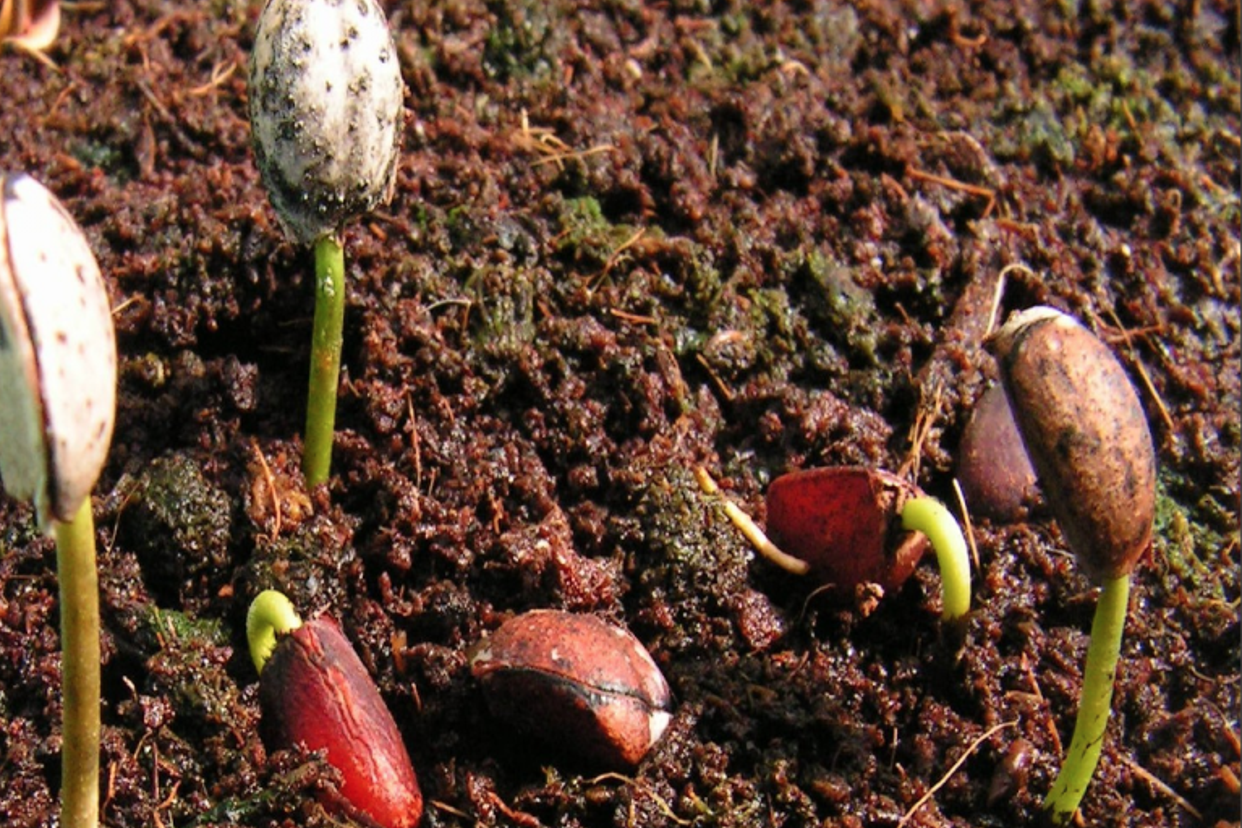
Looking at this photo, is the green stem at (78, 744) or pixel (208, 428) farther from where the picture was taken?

pixel (208, 428)

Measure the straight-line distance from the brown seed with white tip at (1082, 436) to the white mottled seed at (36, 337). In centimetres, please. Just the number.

4.6

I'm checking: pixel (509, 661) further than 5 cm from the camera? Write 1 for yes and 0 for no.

1

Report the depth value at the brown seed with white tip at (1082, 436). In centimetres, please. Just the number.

9.4

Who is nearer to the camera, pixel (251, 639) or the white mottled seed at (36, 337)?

white mottled seed at (36, 337)

